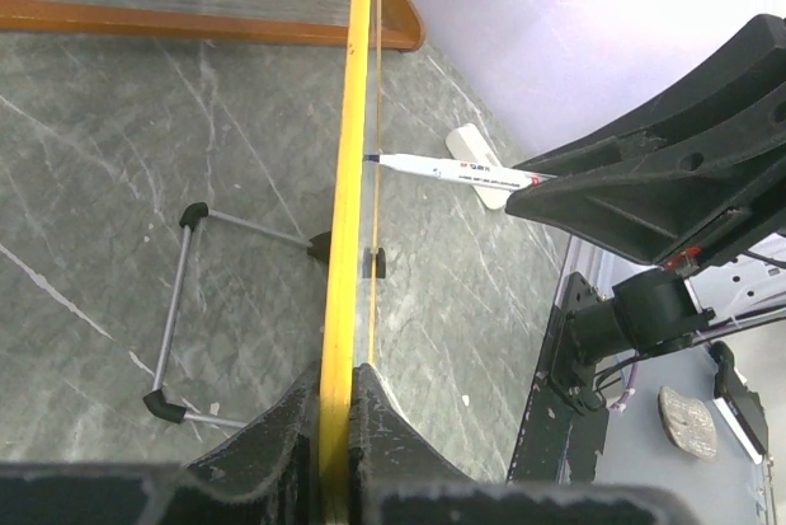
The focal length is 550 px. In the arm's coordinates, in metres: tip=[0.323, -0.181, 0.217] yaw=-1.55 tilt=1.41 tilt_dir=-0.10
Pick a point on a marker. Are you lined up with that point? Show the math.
Marker: at (494, 177)
Spot straight below the gripper: (122, 483)
Gap right in the image ≈ 0.089 m
Gap up in the image ≈ 0.122 m
Image right, in the arm's axes = (cos(yaw), sin(yaw)) = (cos(-1.55), sin(-1.55)) = (0.021, -1.000)
Image up, in the arm's axes = (-sin(yaw), cos(yaw)) = (1.000, 0.021)
Move = gap right * image right + gap up * image up = 0.089 * (0.021, -1.000) + 0.122 * (1.000, 0.021) = (0.124, -0.086) m
Target = tip + move = (0.323, -0.181) + (0.124, -0.086) = (0.447, -0.267) m
Distance to move = sqrt(0.124^2 + (-0.086)^2) = 0.151 m
Lined up (within 0.02 m)? 0.151 >= 0.02, so no
